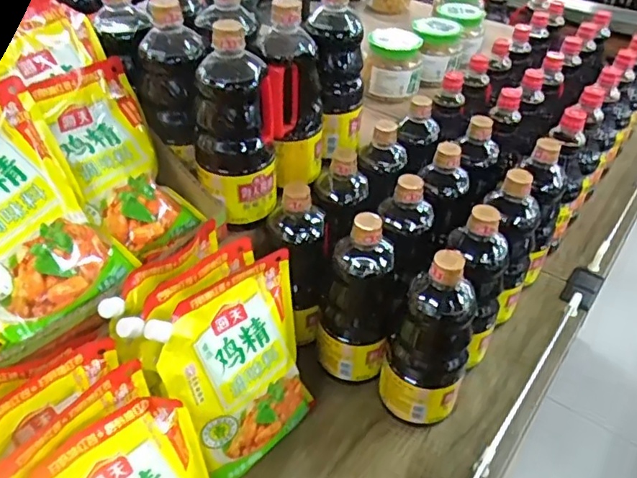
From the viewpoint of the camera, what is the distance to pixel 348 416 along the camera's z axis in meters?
0.76

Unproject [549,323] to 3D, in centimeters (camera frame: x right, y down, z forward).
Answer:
(36.8, 13.5, 89.9)

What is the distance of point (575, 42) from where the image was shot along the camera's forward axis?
3.767ft

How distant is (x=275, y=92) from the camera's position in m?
0.72

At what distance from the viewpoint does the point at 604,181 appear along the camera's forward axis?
1.25m

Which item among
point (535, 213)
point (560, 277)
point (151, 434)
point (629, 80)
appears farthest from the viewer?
point (629, 80)

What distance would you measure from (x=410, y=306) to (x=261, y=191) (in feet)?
0.78

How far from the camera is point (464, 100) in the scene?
100.7cm

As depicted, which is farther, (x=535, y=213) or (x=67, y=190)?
(x=535, y=213)

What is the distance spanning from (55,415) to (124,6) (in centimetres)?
50.3

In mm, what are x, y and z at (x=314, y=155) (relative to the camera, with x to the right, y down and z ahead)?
(-6, -118, 804)

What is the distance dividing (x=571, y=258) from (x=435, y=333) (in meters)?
0.50

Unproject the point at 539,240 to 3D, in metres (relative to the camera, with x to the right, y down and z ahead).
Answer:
(0.344, 0.002, 0.880)

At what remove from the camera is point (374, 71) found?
1.02 meters

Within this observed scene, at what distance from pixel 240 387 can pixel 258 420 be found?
0.06 m

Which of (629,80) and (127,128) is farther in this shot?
(629,80)

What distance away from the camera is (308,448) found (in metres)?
0.74

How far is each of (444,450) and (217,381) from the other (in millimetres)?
320

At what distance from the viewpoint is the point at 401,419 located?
735mm

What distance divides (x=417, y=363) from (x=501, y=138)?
1.569ft

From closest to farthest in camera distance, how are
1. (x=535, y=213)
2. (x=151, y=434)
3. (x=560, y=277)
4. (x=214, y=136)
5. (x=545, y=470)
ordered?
(x=151, y=434)
(x=214, y=136)
(x=535, y=213)
(x=560, y=277)
(x=545, y=470)

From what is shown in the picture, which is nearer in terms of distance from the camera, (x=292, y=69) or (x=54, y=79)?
(x=54, y=79)

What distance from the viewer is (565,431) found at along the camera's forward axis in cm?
185.6
